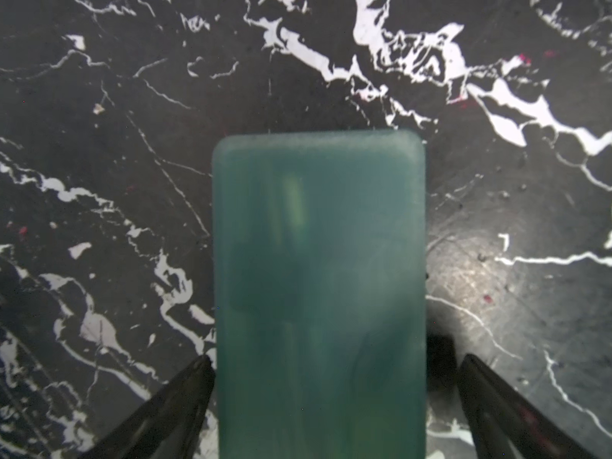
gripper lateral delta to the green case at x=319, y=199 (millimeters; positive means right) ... -6
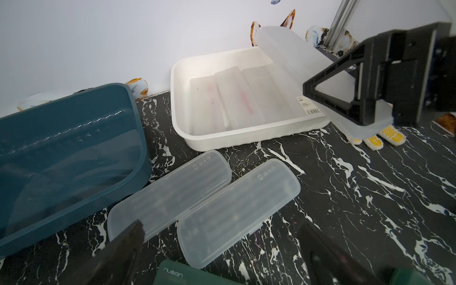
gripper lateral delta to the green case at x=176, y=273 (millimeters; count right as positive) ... -61
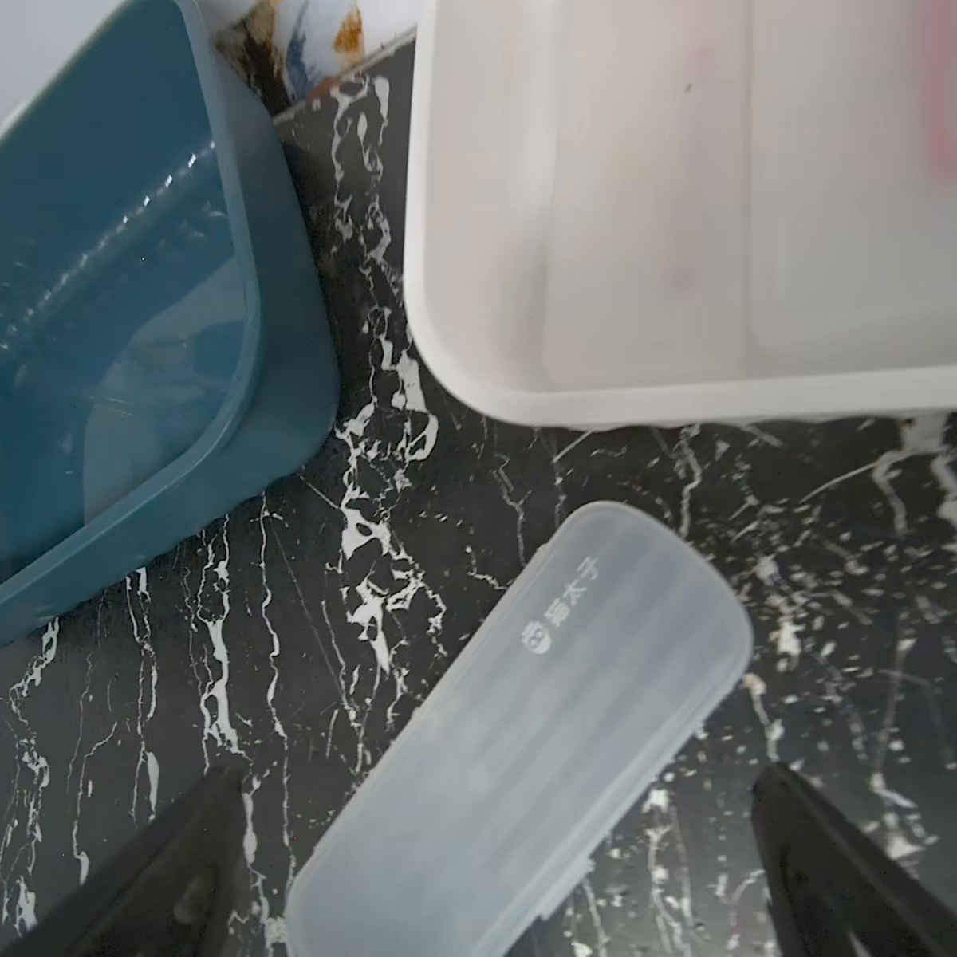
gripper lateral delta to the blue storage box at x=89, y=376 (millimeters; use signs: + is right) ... -275
